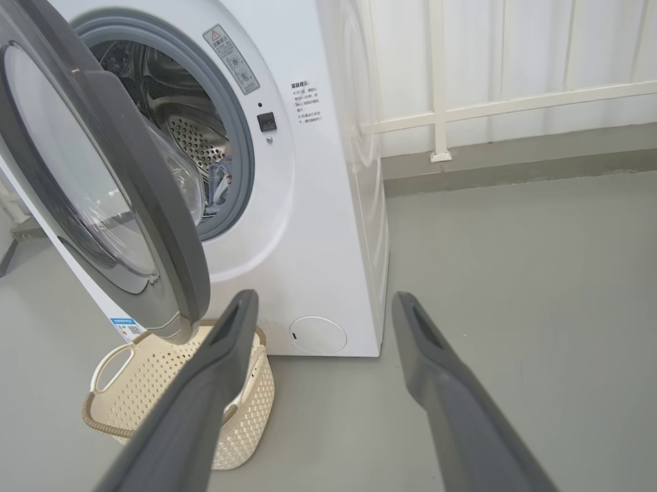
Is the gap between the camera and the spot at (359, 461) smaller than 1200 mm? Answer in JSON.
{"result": true}
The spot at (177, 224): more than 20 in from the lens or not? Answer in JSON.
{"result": false}
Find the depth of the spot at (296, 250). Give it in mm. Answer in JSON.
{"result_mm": 505}
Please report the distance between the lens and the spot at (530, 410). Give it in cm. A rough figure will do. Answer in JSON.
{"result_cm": 50}
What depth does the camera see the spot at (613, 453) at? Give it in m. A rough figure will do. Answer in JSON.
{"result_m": 0.43}
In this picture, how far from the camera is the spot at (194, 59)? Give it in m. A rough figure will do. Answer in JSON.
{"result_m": 0.39}
